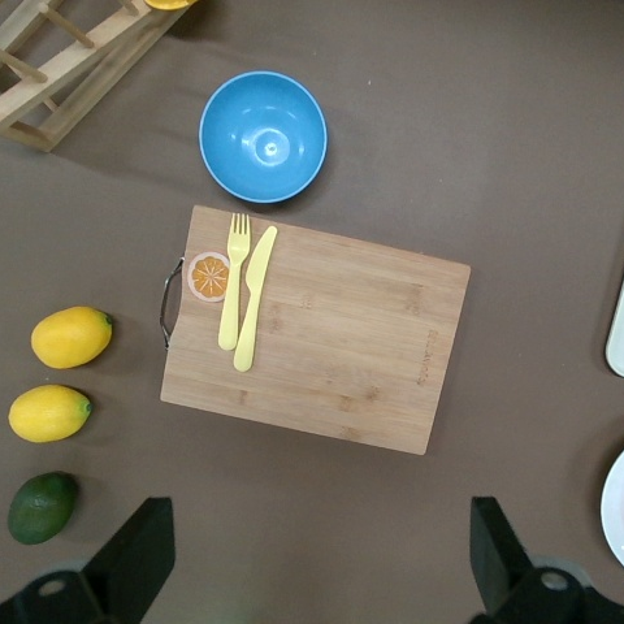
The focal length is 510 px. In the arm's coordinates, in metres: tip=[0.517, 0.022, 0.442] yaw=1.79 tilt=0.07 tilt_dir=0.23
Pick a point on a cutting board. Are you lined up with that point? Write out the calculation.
Cutting board: pixel (358, 315)
Spot straight below the gripper: (346, 310)
Error right in the picture ≈ 0.014 m
Error up in the picture ≈ -0.005 m
Picture right, in the arm's axes = (cos(yaw), sin(yaw)) = (cos(1.79), sin(1.79)) = (-0.217, 0.976)
Picture up, in the arm's axes = (-sin(yaw), cos(yaw)) = (-0.976, -0.217)
Move = error right × picture right + error up × picture up = 0.014 × (-0.217, 0.976) + (-0.005) × (-0.976, -0.217) = (0.002, 0.015) m
Target = tip + move = (0.517, 0.022) + (0.002, 0.015) = (0.519, 0.037) m
Distance to move = √(0.002² + 0.015²) = 0.015 m
Lined up (within 0.02 m)? 0.015 < 0.02, so yes
